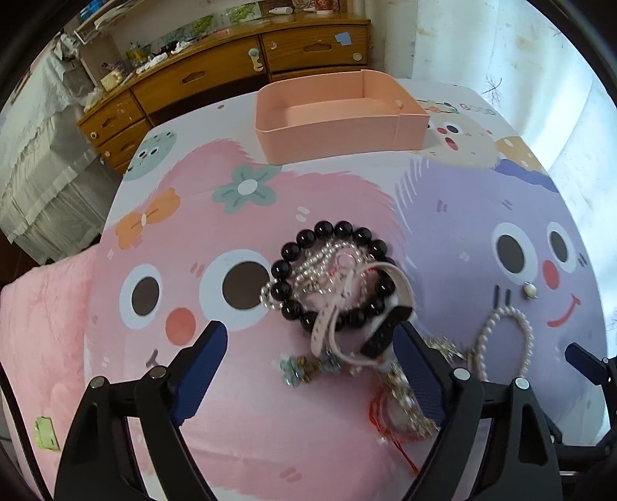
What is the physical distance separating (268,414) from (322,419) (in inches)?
1.53

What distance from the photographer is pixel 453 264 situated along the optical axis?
0.171 metres

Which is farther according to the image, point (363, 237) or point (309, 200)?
point (309, 200)

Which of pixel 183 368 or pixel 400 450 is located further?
pixel 400 450

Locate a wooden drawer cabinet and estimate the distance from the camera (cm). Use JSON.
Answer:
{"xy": [216, 73], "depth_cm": 55.6}

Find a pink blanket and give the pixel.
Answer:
[42,347]

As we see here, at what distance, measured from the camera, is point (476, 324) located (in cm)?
14.8

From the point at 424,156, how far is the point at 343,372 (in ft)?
0.761

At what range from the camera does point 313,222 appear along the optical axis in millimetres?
202

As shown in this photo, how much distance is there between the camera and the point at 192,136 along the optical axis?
0.965 ft

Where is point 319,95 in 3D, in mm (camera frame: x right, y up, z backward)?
(17, 231, -271)

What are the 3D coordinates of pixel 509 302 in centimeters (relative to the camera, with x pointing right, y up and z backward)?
(17.7, -3.6, -14.9)

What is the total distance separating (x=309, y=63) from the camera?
574 mm

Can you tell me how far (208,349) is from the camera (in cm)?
8.8

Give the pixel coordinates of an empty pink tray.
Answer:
(339, 115)

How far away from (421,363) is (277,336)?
112 millimetres

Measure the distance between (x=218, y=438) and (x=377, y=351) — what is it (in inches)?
5.50

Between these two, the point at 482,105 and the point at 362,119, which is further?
the point at 482,105

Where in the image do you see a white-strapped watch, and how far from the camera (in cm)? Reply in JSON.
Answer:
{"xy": [382, 332], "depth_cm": 14.7}

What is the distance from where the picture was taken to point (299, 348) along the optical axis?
0.530 feet

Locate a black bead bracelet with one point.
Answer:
(332, 277)

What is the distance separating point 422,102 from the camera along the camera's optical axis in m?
0.273
